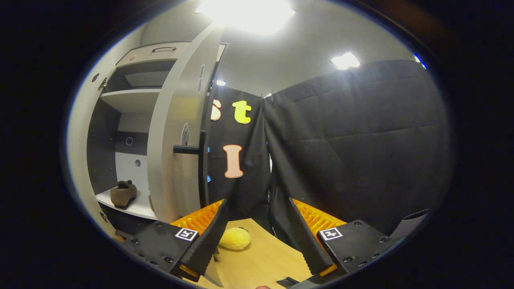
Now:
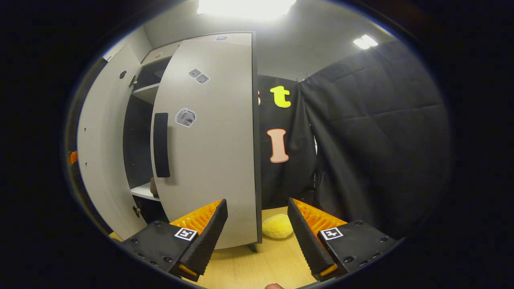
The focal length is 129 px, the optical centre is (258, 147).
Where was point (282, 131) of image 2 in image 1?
[239, 148]
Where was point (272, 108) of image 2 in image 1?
[230, 123]
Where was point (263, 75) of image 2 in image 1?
[229, 87]
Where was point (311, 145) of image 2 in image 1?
[266, 163]
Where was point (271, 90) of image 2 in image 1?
[233, 104]
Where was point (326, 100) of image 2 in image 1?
[285, 120]
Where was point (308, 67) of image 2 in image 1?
[275, 85]
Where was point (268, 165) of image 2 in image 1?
[222, 180]
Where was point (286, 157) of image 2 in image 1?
[240, 173]
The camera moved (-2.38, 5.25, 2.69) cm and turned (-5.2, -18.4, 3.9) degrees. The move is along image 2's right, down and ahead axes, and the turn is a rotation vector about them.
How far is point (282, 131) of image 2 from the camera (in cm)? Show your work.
Same point in image 1: (239, 148)
Lens distortion: small
Without the rotation = (239, 148) rotated by (5.2, 18.4, -3.9) degrees = (281, 136)
Disparity in y = 136 - 131 = 5 px, too small to triangulate
Estimated depth ≈ 108.8 cm
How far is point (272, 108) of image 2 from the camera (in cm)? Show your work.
Same point in image 1: (230, 123)
Lens distortion: too large to triangulate
Estimated depth ≈ 109.6 cm
